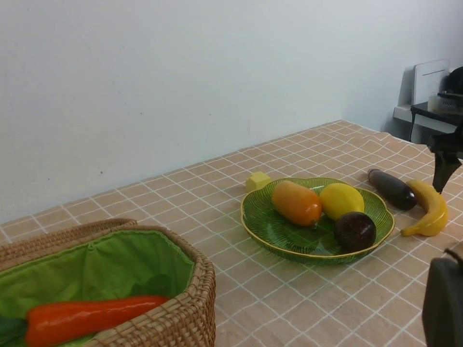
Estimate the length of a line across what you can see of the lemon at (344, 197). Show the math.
Real span: about 6.5 cm
Edge pixels: (322, 205), (359, 193)
Span in the image = sqrt((359 - 322)^2 + (205 - 193)^2) = 39 px
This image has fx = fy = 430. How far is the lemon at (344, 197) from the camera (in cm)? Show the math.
Distance from the camera = focal length * real span / span in the image = 430 * 6.5 / 39 = 71.7 cm
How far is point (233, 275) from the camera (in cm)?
61.4
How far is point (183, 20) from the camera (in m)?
0.784
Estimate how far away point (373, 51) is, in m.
1.231
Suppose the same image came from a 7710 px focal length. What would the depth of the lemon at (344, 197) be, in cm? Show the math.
Distance from the camera = focal length * real span / span in the image = 7710 * 6.5 / 39 = 1285.0 cm
